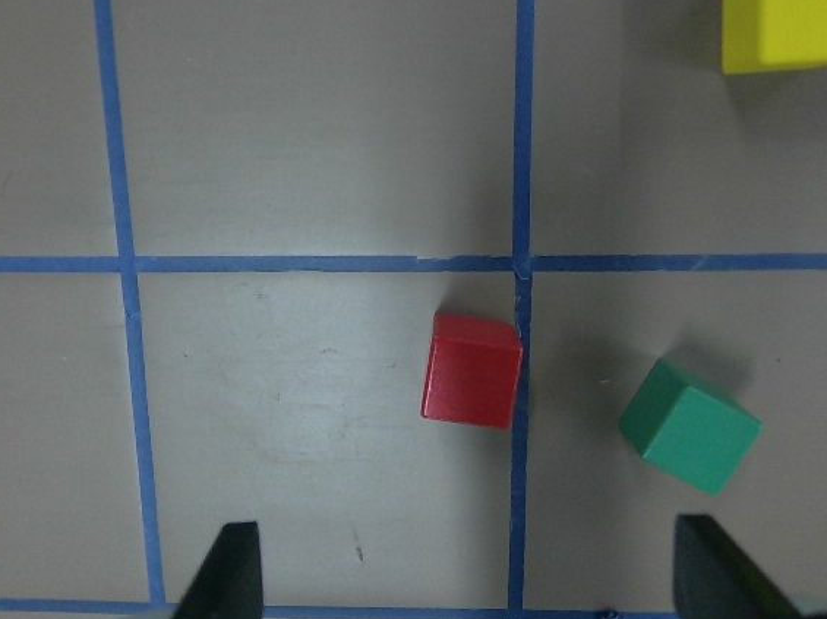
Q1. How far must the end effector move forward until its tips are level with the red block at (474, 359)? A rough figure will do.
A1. 20 centimeters

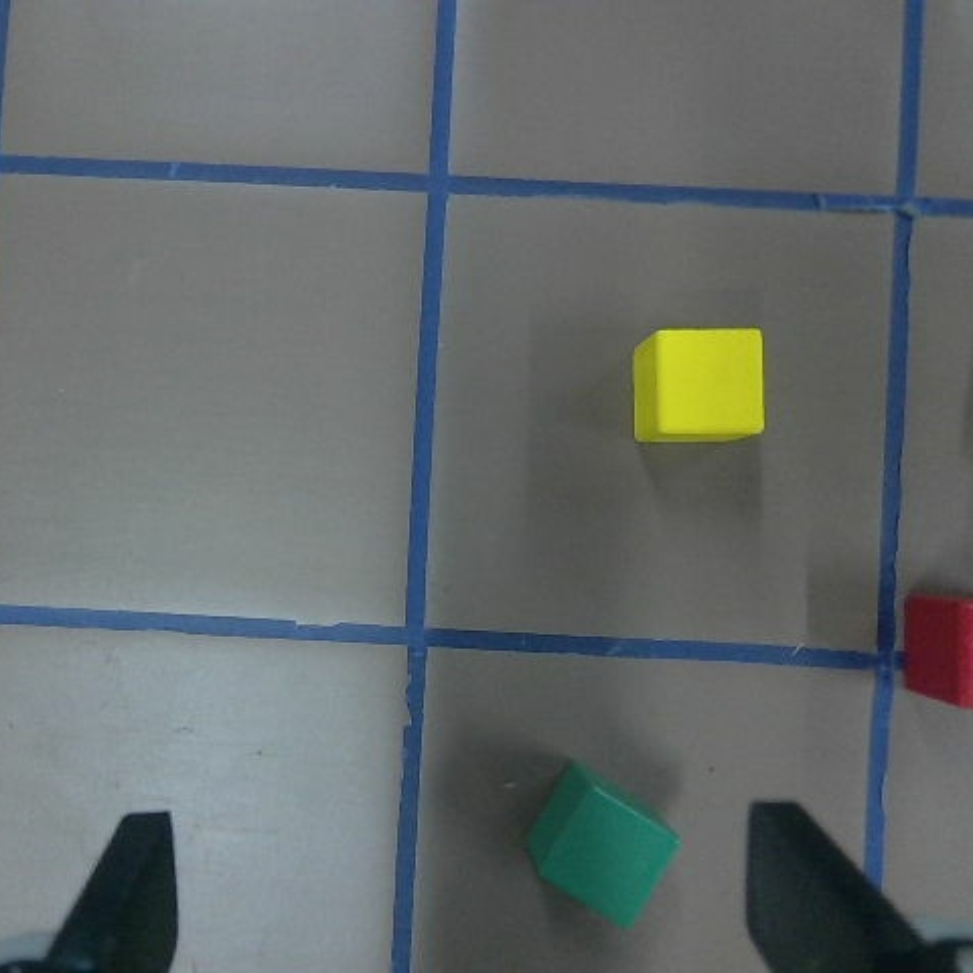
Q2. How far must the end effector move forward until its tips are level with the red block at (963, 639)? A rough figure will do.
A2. 27 centimeters

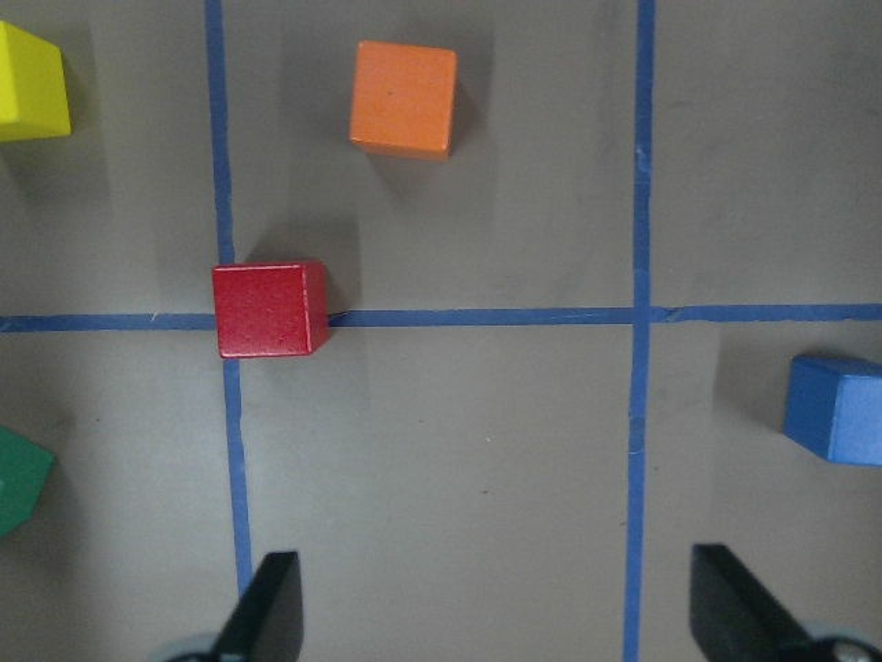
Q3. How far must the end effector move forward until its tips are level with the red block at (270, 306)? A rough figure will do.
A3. 18 centimeters

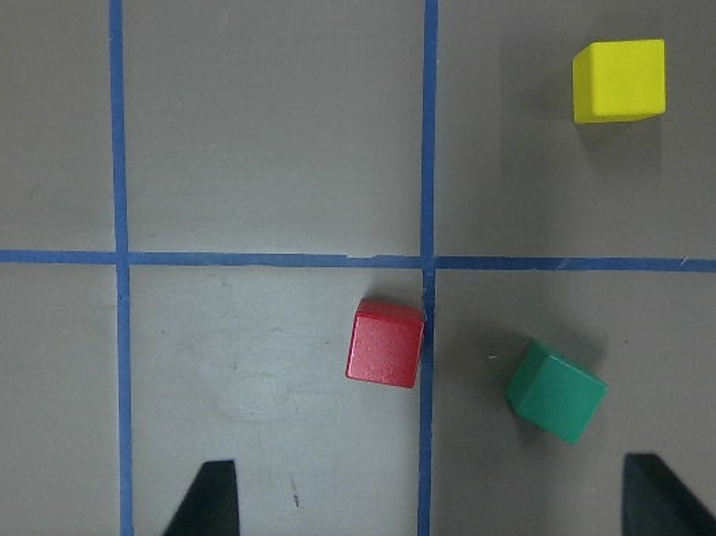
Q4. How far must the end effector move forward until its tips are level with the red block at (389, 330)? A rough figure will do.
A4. 28 centimeters

